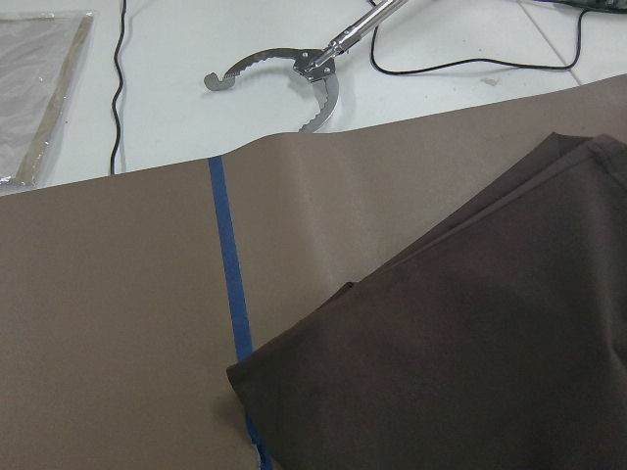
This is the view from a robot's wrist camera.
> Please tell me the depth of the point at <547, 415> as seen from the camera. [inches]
9.7 in.
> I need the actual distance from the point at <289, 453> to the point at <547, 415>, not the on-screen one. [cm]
14.1 cm.
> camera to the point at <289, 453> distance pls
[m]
0.240 m.
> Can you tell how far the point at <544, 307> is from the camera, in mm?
276 mm.
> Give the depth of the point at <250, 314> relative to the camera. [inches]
11.0 in.
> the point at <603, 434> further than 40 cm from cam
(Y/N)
N.
